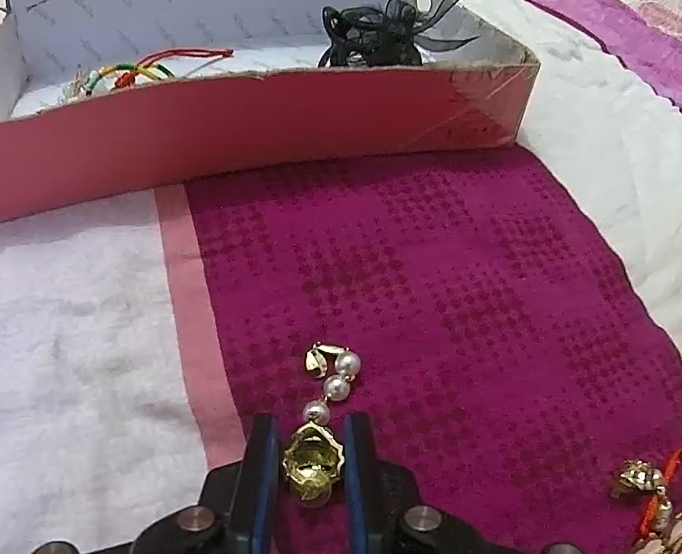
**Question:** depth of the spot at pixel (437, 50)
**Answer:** 278 mm

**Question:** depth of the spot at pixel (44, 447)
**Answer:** 106 mm

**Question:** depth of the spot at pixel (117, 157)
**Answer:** 155 mm

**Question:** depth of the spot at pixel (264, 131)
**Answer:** 172 mm

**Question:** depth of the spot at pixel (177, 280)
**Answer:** 146 mm

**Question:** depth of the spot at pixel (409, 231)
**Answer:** 174 mm

